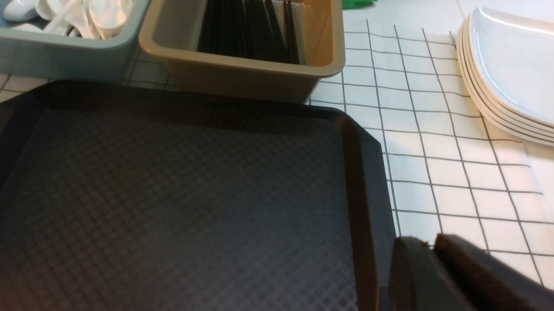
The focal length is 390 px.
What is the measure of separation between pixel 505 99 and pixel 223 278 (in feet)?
1.319

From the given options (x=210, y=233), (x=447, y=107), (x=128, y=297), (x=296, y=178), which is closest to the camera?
(x=128, y=297)

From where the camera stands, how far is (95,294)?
351 mm

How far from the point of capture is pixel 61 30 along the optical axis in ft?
1.644

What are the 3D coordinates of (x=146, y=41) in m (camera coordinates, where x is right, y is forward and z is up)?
(-0.149, 0.427, 0.131)

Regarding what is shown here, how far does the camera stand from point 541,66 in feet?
1.888

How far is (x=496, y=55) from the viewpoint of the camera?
57.8 cm

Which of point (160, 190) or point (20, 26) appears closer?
point (160, 190)

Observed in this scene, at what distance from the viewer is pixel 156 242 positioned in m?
0.386

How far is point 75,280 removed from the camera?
356mm

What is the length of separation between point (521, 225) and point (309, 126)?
0.269 metres

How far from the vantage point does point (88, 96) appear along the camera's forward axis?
0.482 m

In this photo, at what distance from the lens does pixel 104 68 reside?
0.463m

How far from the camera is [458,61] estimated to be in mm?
594

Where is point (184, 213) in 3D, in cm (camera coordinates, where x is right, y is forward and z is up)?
(-10.4, 40.8, -5.3)

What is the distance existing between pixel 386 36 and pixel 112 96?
0.429 m

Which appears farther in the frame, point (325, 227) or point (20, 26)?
point (20, 26)

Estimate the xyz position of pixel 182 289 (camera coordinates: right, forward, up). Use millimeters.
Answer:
(-94, 362, -117)

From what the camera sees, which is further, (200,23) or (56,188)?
(200,23)

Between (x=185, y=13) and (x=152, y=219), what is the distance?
30.8 centimetres

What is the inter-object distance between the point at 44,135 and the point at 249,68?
0.805 feet

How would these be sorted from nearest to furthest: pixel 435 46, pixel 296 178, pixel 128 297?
pixel 128 297
pixel 296 178
pixel 435 46

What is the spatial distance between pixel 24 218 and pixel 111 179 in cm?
8.6
